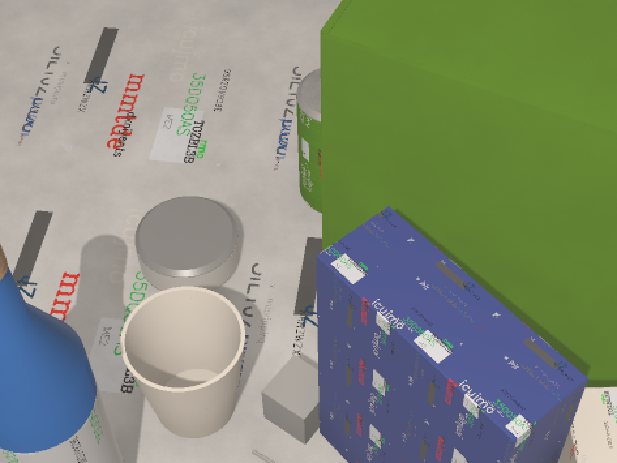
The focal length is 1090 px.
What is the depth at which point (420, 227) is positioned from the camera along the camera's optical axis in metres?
0.726

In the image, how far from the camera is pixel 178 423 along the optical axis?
792mm

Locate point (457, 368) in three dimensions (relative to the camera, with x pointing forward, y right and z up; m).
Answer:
(0.594, 0.081, -0.075)

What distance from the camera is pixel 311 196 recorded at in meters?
0.937

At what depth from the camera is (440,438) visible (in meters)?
0.642

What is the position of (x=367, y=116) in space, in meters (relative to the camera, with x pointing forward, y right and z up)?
(0.670, 0.036, 0.070)

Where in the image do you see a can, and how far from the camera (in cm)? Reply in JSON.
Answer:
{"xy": [188, 244], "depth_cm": 88.8}

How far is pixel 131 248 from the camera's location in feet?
3.053

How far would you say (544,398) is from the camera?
0.581m

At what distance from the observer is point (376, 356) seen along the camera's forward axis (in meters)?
0.653

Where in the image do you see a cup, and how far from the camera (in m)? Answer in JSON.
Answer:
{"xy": [187, 356], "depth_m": 0.839}

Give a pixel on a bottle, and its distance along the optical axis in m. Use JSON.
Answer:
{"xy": [35, 401], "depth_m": 0.615}

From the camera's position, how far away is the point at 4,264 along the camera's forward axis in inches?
22.08
